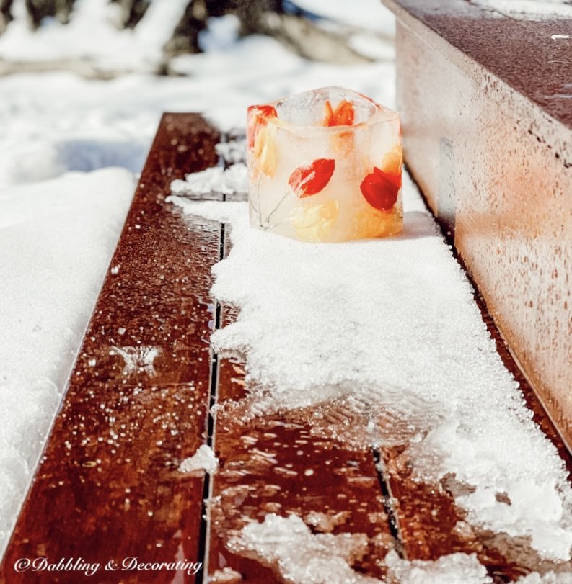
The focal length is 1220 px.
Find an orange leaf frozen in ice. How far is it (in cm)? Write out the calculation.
Location: (265, 150)
Edge pixels: (264, 126), (267, 176)
Size in the image = sqrt((267 - 264)**2 + (176 - 126)**2) = 50 px
Actual size ~ 3.8 cm
Distance from the camera = focal length * actual size / size in the image = 1220 * 3.8 / 50 = 92.7 cm
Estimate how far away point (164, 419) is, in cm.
73.4
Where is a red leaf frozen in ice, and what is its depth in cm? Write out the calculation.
Location: (258, 120)
Edge pixels: (248, 147), (266, 105)
Size in the image = sqrt((266 - 248)**2 + (147 - 105)**2) = 46 px
Actual size ~ 3.5 cm
Distance from the camera = focal length * actual size / size in the image = 1220 * 3.5 / 46 = 92.8 cm
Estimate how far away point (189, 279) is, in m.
0.900
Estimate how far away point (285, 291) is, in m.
0.861
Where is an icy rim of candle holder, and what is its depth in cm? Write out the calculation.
Location: (317, 109)
Edge pixels: (249, 111), (395, 111)
Size in the image = 395 - 249 = 146 px
Actual size ~ 11.5 cm
Distance from the camera = focal length * actual size / size in the image = 1220 * 11.5 / 146 = 96.1 cm
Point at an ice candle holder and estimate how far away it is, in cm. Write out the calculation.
Location: (325, 166)
Edge pixels: (247, 135), (400, 198)
Size in the image = sqrt((400 - 247)**2 + (198 - 135)**2) = 165 px
Actual size ~ 12.7 cm
Distance from the camera = focal length * actual size / size in the image = 1220 * 12.7 / 165 = 93.9 cm
